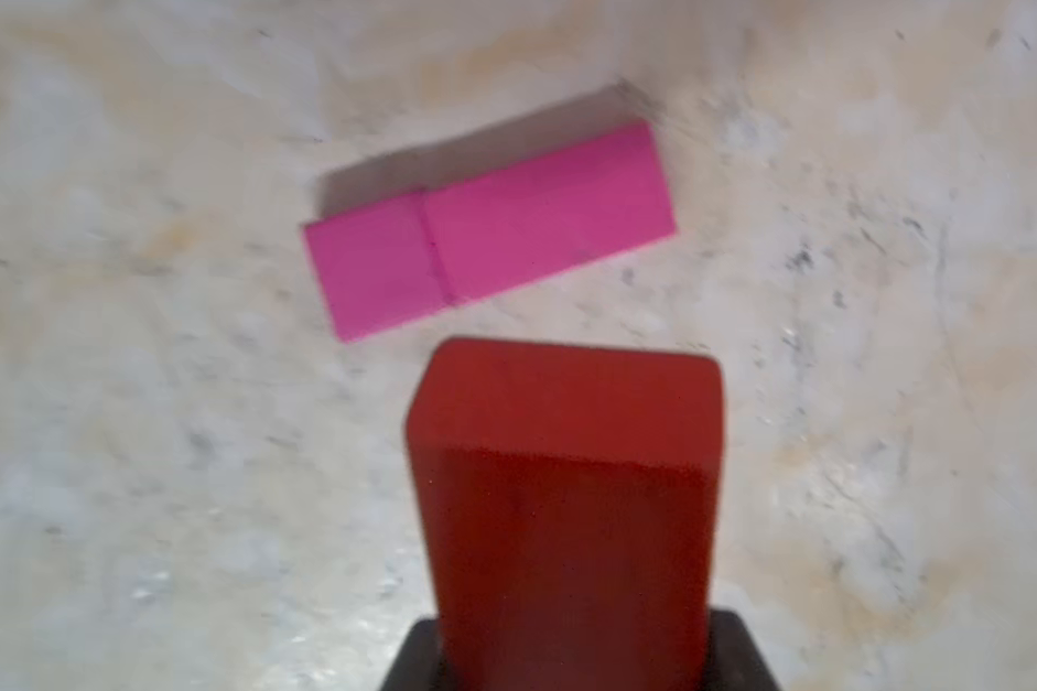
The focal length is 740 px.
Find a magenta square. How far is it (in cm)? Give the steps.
Location: (373, 277)
Endpoints: (320, 286), (433, 248)
Apparent span = sqrt((433 - 320)**2 + (286 - 248)**2) = 119 px
Physical span ~ 3.1 cm
Depth = focal length * physical span / apparent span = 740 * 3.1 / 119 = 19.3 cm
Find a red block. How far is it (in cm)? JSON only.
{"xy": [569, 543], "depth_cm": 7.3}
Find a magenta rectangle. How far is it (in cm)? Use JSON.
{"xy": [552, 219], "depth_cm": 19.1}
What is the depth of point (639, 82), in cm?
20.3
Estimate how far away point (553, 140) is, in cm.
20.4
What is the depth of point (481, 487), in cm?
7.1
